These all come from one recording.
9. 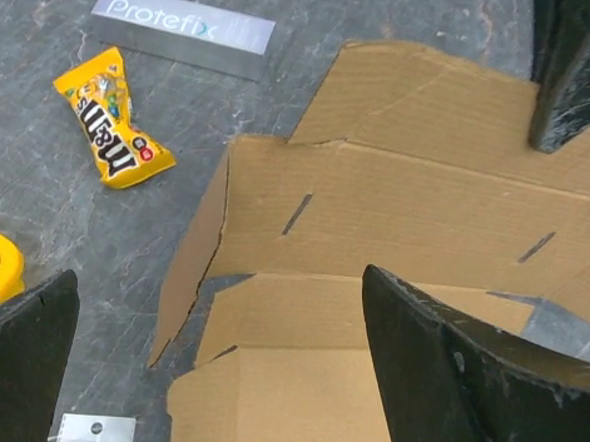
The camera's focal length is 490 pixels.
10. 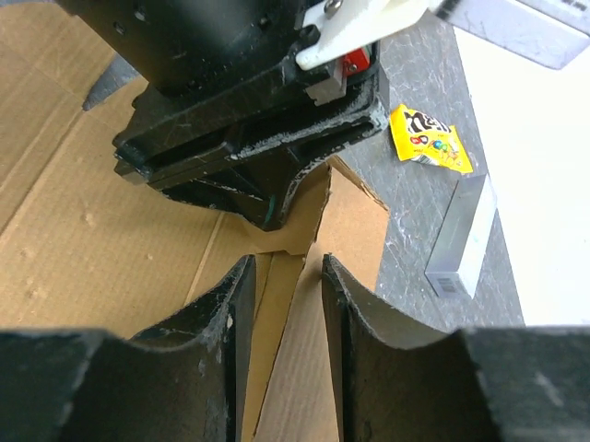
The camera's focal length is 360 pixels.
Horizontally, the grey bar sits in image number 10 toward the right.
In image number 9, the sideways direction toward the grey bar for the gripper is left.
